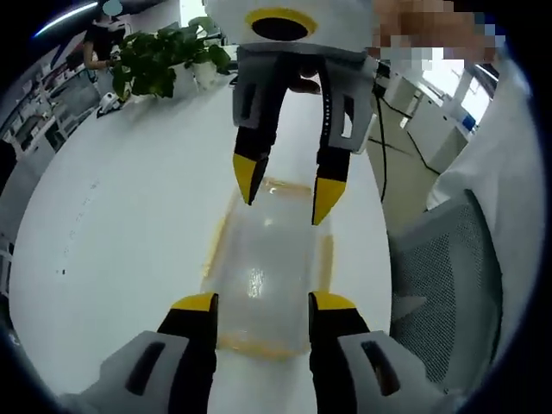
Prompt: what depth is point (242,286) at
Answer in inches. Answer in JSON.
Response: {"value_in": 8.3}

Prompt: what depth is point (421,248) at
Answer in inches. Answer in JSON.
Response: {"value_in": 8.3}

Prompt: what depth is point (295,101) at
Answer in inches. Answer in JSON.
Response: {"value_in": 18.2}

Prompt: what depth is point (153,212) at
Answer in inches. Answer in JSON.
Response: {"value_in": 10.0}

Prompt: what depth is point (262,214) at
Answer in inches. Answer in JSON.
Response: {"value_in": 10.5}

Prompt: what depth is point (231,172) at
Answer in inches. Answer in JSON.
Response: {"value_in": 12.0}

